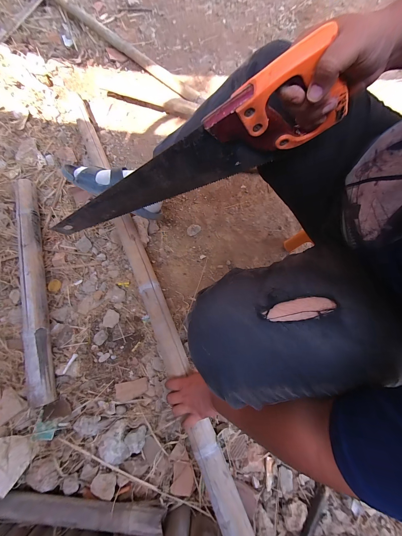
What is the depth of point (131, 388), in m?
0.602
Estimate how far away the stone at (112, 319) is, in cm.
67.6
